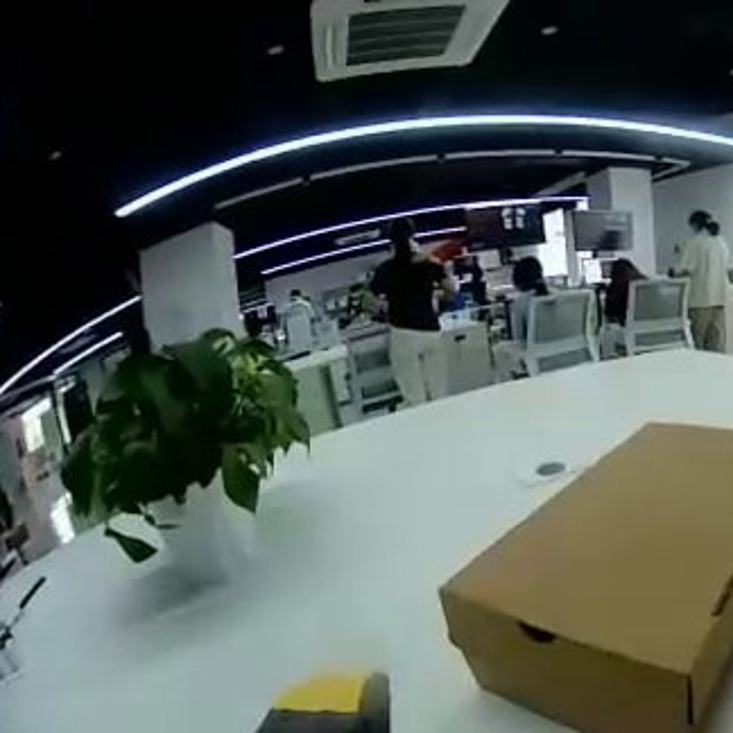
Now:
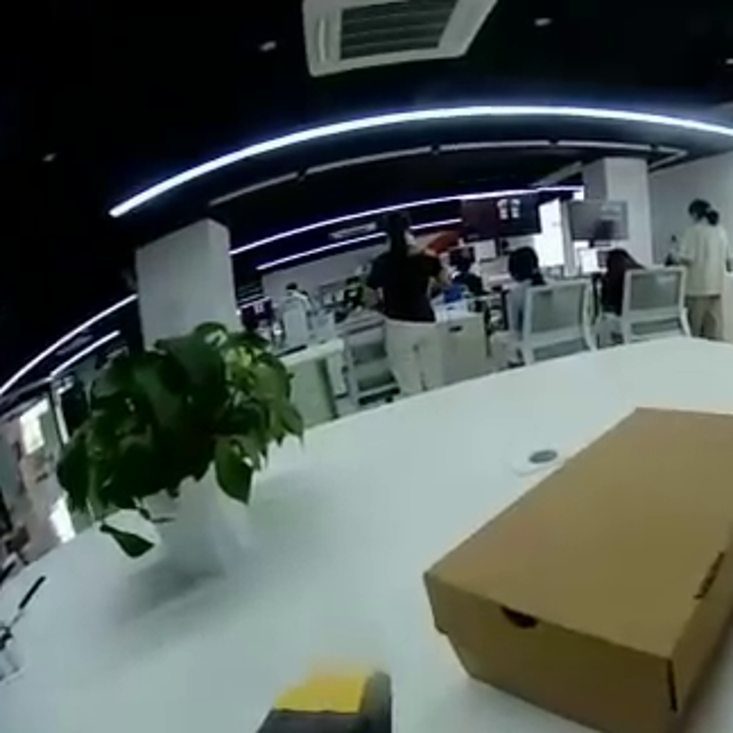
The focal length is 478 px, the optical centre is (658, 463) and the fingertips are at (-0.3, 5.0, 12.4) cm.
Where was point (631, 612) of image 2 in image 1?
[648, 628]
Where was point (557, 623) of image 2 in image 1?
[575, 639]
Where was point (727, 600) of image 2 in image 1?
out of view
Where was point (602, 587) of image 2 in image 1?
[620, 602]
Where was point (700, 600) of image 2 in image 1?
[717, 617]
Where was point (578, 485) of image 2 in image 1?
[590, 499]
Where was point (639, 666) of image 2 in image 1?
[657, 682]
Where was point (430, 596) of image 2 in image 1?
[446, 610]
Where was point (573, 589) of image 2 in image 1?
[589, 604]
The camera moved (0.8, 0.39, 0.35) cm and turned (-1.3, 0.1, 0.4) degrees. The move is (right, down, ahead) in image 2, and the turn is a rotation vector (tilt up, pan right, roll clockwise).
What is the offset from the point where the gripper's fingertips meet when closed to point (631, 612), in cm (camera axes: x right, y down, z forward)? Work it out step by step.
In image 1: (648, 628)
Lens distortion: small
With the camera's turn undone = (648, 628) rotated by (1.3, -0.1, -0.4) degrees = (648, 616)
Disparity in x = 648 − 631 = 17 px
Pixels from centre = 648 − 658 = -10 px
Depth = (focal length × move right − pixels from centre × move ahead) ÷ disparity = (478 × 0.8 − (-10) × 0.35) ÷ 17 = (382.4 − (-3.5)) ÷ 17 = 385.9 ÷ 17 = 22.7 cm
Right of the camera ≈ -1.3 cm
Down from the camera ≈ 7.3 cm
Offset = (right, down, depth) − fingertips = (-1.3, 7.3, 22.7) − (-0.3, 5.0, 12.4) = (-1.0, 2.3, 10.3) cm
Between the fingers? no
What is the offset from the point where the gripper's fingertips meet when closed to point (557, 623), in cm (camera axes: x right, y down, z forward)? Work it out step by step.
In image 1: (575, 639)
Lens distortion: small
With the camera's turn undone = (575, 639) rotated by (1.3, -0.1, -0.4) degrees = (576, 627)
Disparity in x = 576 − 557 = 19 px
Pixels from centre = 576 − 658 = -82 px
Depth = (focal length × move right − pixels from centre × move ahead) ÷ disparity = (478 × 0.8 − (-82) × 0.35) ÷ 19 = (382.4 − (-28.7)) ÷ 19 = 411.1 ÷ 19 = 21.6 cm
Right of the camera ≈ -4.8 cm
Down from the camera ≈ 7.6 cm
Offset = (right, down, depth) − fingertips = (-4.8, 7.6, 21.6) − (-0.3, 5.0, 12.4) = (-4.5, 2.6, 9.2) cm
Between the fingers? no
